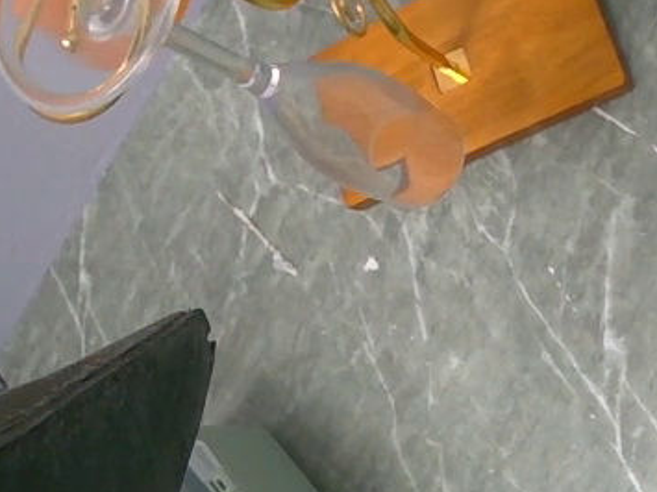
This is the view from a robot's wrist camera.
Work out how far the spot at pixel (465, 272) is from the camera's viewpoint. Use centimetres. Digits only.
53.7

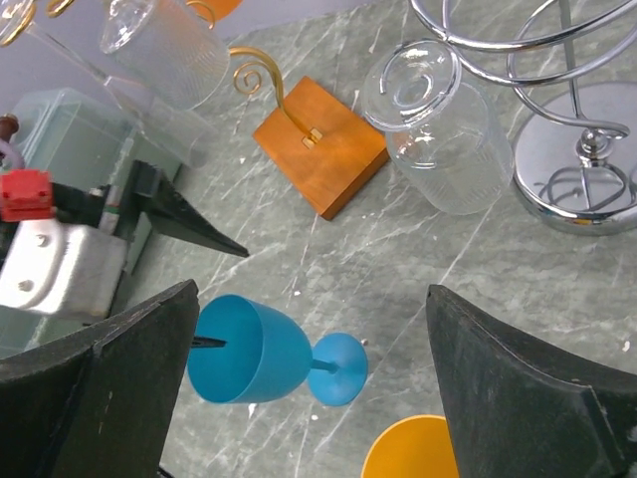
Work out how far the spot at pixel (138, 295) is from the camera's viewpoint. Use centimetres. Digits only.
70.2

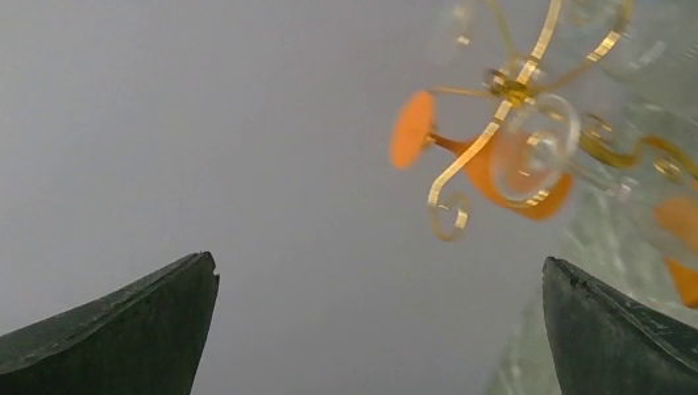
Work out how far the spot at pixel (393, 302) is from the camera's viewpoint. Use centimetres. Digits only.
77.3

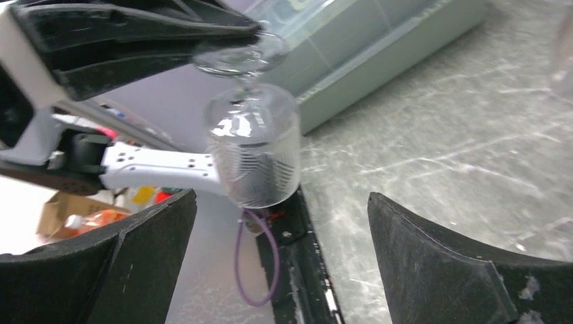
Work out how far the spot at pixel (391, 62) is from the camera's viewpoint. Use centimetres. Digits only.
51.2

